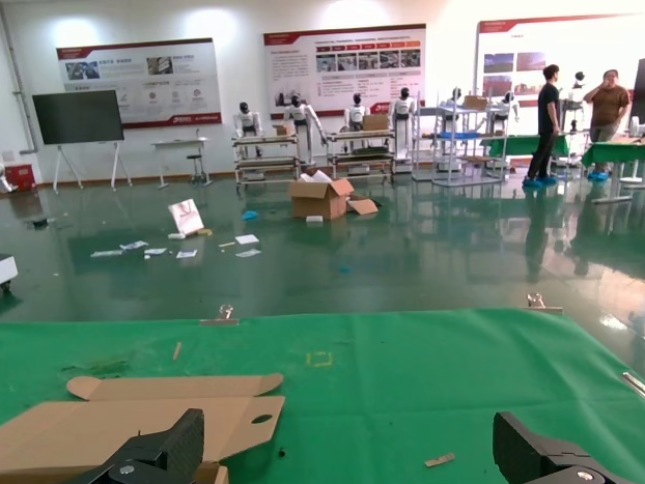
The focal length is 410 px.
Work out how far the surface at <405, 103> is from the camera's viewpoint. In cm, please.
672.6 cm or so.
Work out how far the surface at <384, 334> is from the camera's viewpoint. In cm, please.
68.8 cm or so.
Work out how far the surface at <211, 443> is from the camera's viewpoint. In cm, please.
41.9 cm or so.
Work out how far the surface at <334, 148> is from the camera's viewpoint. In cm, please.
698.8 cm or so.
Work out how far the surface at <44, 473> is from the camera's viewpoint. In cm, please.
38.1 cm or so.
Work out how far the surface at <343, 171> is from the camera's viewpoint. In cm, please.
693.3 cm or so.
